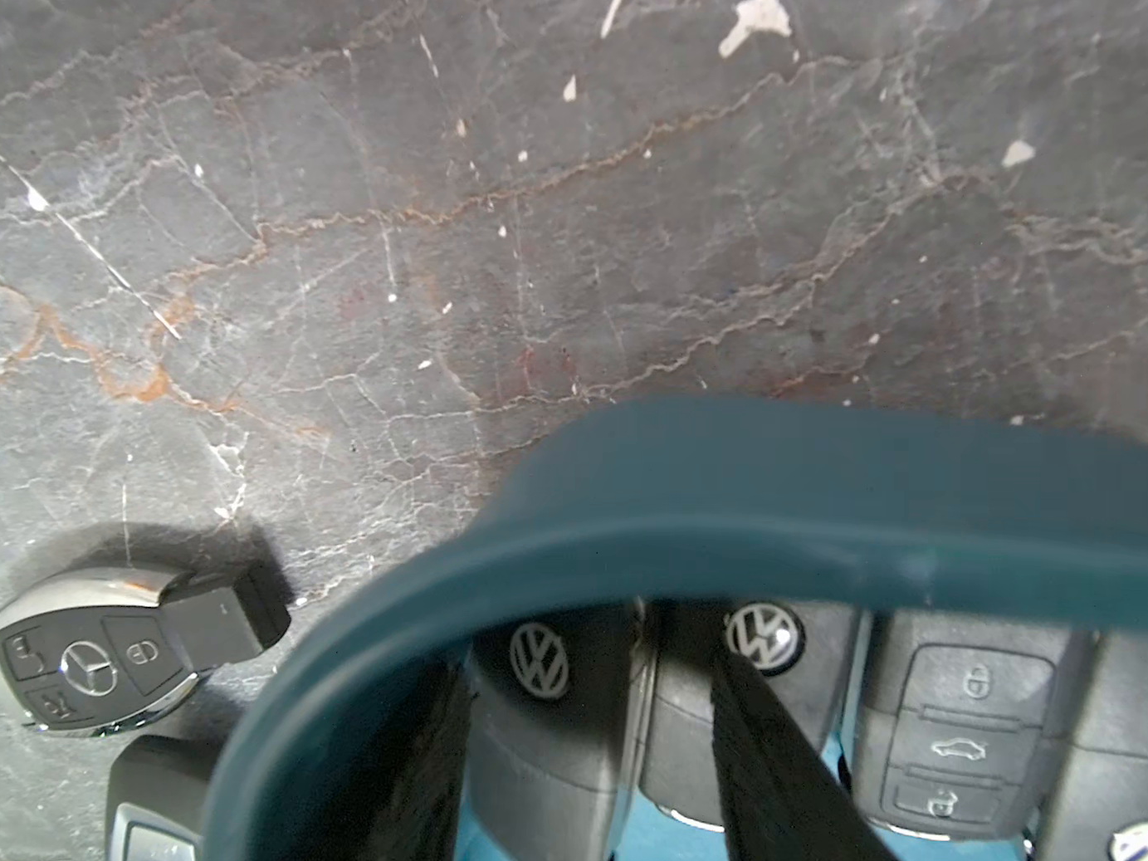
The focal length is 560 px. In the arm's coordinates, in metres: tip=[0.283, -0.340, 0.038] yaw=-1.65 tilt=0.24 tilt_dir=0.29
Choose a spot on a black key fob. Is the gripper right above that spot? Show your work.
Black key fob: pixel (539, 726)
Where the gripper would land: (587, 699)
Gap right in the image ≈ -0.009 m
Gap up in the image ≈ -0.004 m
Image right, in the arm's axes = (cos(yaw), sin(yaw)) = (cos(-1.65), sin(-1.65)) = (-0.079, -0.997)
Image up, in the arm's axes = (-sin(yaw), cos(yaw)) = (0.997, -0.079)
Move = gap right × image right + gap up × image up = -0.009 × (-0.079, -0.997) + (-0.004) × (0.997, -0.079) = (-0.003, 0.009) m
Goal = tip + move = (0.283, -0.340) + (-0.003, 0.009) = (0.280, -0.331) m
Length of the move = √((-0.003)² + 0.009²) = 0.009 m
Lined up (within 0.02 m)? 0.009 < 0.02, so yes
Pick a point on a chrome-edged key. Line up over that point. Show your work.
Chrome-edged key: pixel (89, 672)
Where the gripper would land: (587, 699)
Gap right in the image ≈ -0.109 m
Gap up in the image ≈ -0.013 m (measured in the arm's xy plane; from this camera angle, the point appears above the landing spot)
Image right, in the arm's axes = (cos(yaw), sin(yaw)) = (cos(-1.65), sin(-1.65)) = (-0.079, -0.997)
Image up, in the arm's axes = (-sin(yaw), cos(yaw)) = (0.997, -0.079)
Move = gap right × image right + gap up × image up = -0.109 × (-0.079, -0.997) + (-0.013) × (0.997, -0.079) = (-0.004, 0.110) m
Goal = tip + move = (0.283, -0.340) + (-0.004, 0.110) = (0.279, -0.230) m
Length of the move = √((-0.004)² + 0.110²) = 0.110 m
Lined up to begin with (within 0.02 m)? 0.110 ≥ 0.02, so no
